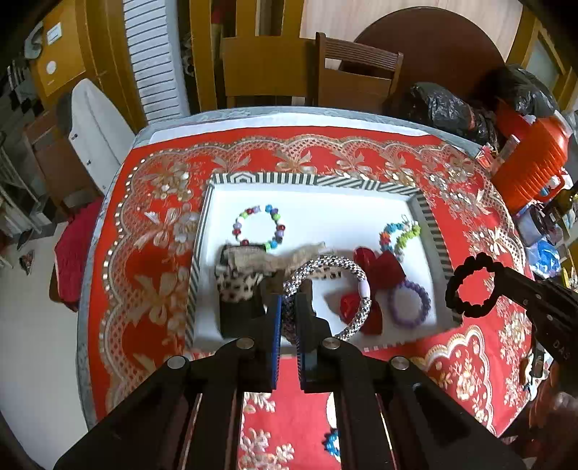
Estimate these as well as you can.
**What is the depth value of the point at x=328, y=63?**
About 62.9 cm

**Does the camera see the point at x=464, y=274 at a greater distance than the point at x=419, y=238? (Y/N)**
N

**Checking: how far is the point at x=419, y=238 from the point at x=328, y=63?**
About 74.7 cm

